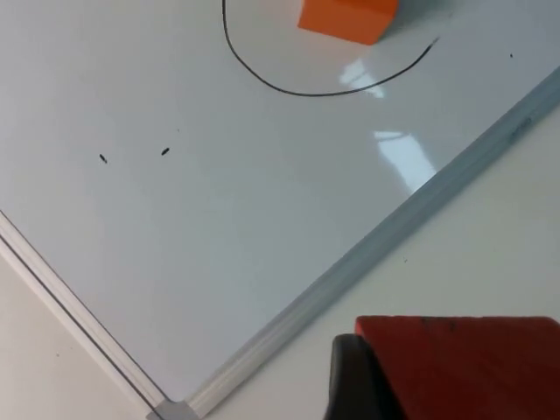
What distance is the red cube at [464, 367] from the camera at in centimeters? Return JSON.
Answer:
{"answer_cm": 10.4}
What distance is pixel [319, 402] from the camera at in centimeters? Return JSON.
Answer:
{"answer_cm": 35.2}
What distance is pixel [70, 395] from the camera at in centimeters? Return JSON.
Answer:
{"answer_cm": 33.9}
What distance is pixel [516, 39] from the camera at in centimeters? Return JSON.
Answer:
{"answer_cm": 35.5}
What distance is pixel [386, 338] from the camera at in centimeters? Return JSON.
Answer:
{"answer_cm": 11.3}
What distance is pixel [532, 59] from the camera at in centimeters? Return JSON.
Answer:
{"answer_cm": 35.6}
Looking at this photo, what's the depth of pixel [241, 164] in centimeters? Return JSON.
Answer:
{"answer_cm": 34.1}
